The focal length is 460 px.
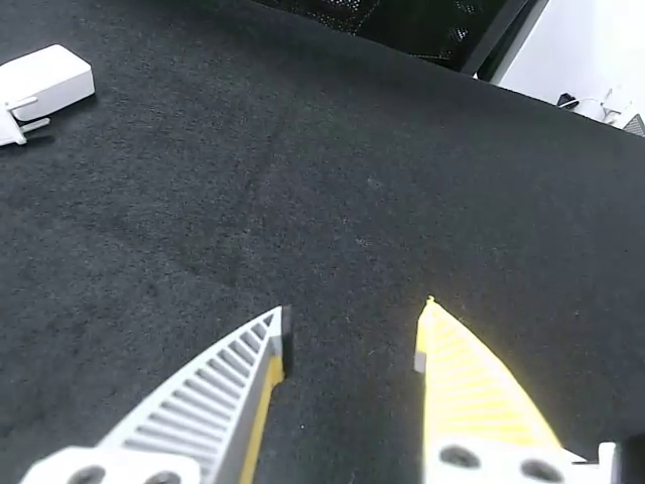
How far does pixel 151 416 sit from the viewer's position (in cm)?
8.7

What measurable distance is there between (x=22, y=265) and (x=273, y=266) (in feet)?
0.353

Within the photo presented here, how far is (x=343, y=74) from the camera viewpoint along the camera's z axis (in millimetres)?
344

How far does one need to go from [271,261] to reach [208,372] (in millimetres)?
127

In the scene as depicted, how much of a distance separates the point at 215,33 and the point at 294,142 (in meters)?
0.117

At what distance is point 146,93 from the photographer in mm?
277

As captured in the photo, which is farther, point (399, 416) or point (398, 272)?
point (398, 272)

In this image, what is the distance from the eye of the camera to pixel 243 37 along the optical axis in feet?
1.111

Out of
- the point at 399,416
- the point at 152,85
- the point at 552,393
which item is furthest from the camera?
the point at 152,85

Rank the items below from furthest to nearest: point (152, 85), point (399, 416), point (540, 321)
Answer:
point (152, 85)
point (540, 321)
point (399, 416)

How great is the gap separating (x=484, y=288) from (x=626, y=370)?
0.274 feet

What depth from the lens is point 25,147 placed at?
0.231 metres

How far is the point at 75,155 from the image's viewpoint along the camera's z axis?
0.235 m

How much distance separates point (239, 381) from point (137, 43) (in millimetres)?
277

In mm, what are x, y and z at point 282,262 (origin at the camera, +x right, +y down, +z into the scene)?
(-15, 14, 227)

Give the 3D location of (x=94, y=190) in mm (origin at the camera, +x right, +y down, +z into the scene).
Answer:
(-107, -22, 226)

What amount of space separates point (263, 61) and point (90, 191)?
0.535ft

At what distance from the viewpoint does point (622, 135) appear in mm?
394

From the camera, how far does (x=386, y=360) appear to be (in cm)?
20.9

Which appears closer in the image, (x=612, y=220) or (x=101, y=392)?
(x=101, y=392)

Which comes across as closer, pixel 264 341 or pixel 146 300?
pixel 264 341

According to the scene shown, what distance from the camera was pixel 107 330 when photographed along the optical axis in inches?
7.35

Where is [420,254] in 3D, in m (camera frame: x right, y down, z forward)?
(0.060, 0.011, 0.253)
